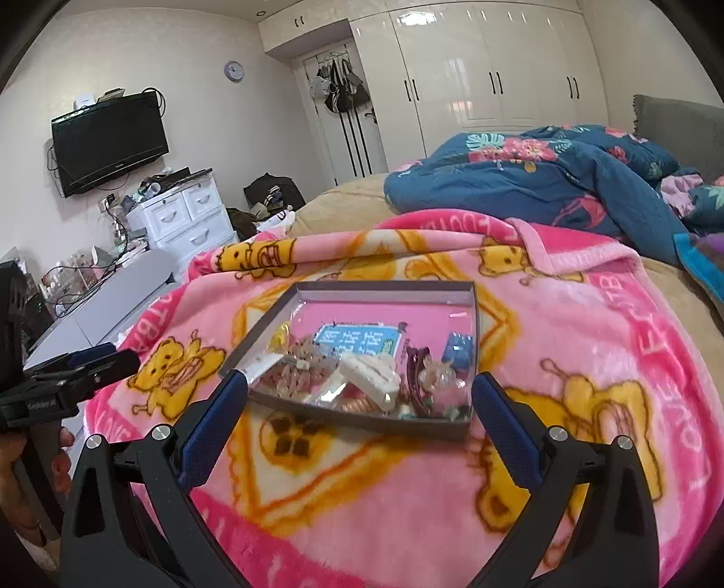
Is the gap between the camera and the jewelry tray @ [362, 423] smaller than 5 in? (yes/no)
No

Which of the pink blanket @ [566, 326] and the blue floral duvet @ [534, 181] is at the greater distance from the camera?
The blue floral duvet, I'd say.

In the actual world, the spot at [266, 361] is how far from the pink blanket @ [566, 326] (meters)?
Around 0.390 m, point to point.

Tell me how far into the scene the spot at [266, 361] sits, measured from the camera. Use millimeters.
Looks like 325 mm.

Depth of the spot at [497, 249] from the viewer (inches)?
Close to 18.4 in.

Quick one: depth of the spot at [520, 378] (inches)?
Depth: 10.2 in.

